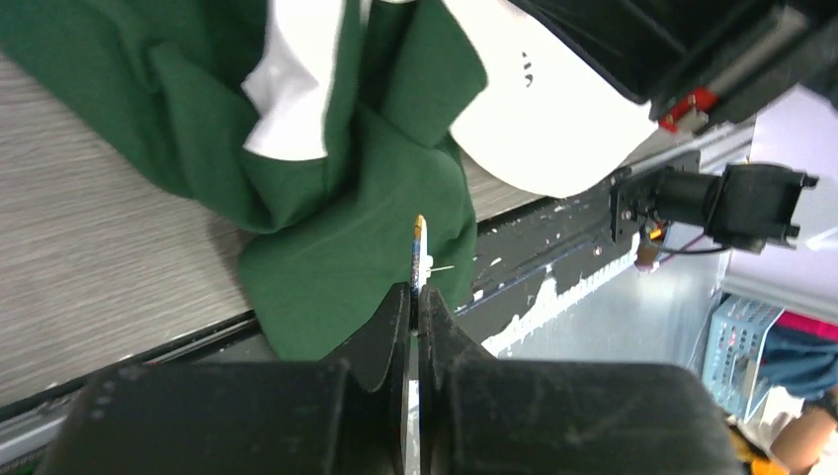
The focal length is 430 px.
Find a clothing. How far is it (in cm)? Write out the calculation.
Pixel: (798, 368)
Opposite edges: (793, 395), (808, 335)
Size in pixels = sqrt((808 - 793)^2 + (395 - 335)^2) = 62 px
Physical size: about 12.0 cm
Depth = focal length * physical size / size in pixels = 430 * 12.0 / 62 = 83.2 cm
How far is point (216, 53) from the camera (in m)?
0.21
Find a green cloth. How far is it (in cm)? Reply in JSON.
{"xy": [143, 61], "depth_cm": 18.0}
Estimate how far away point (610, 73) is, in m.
0.16
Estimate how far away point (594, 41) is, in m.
0.16
